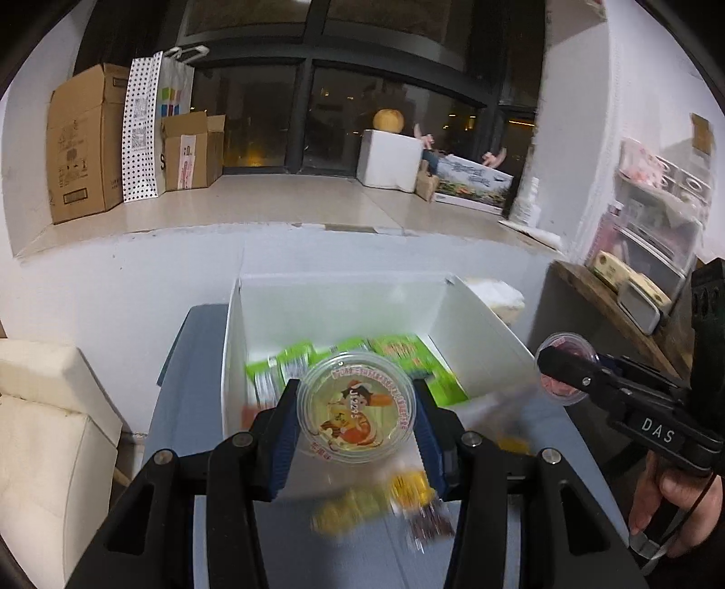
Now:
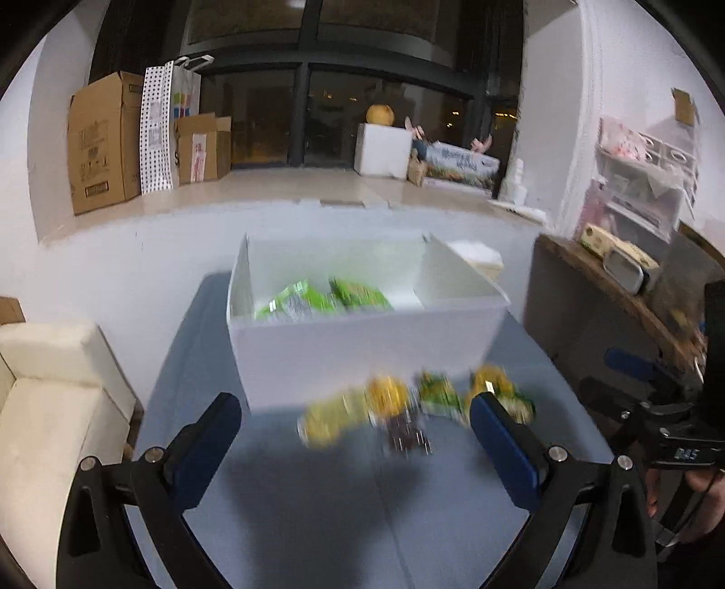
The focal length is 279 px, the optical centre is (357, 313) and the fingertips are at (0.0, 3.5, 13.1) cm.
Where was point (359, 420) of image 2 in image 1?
[380, 511]
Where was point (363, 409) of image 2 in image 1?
[384, 499]
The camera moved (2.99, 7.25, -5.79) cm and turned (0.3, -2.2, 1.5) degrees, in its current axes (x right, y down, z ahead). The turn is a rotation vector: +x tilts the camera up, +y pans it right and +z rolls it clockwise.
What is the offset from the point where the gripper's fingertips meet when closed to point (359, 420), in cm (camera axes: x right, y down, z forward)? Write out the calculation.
Match in image 1: (380, 511)
Lens distortion: too large to triangulate
Depth: about 26.4 cm
Right of the camera: about 0.2 cm
Down from the camera: about 10.6 cm
Offset = (right, down, depth) - fingertips = (0.2, 10.6, 26.4) - (0.0, 3.5, 13.1) = (0.2, 7.1, 13.3) cm
Between the fingers? no
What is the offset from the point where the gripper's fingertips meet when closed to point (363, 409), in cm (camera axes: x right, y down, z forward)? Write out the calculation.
Match in image 1: (384, 499)
Lens distortion: too large to triangulate
Depth: about 26.6 cm
Right of the camera: about 0.6 cm
Down from the camera: about 9.5 cm
Offset = (right, down, depth) - fingertips = (0.6, 9.5, 26.6) - (0.0, 3.5, 13.1) = (0.6, 6.0, 13.5) cm
Between the fingers? no
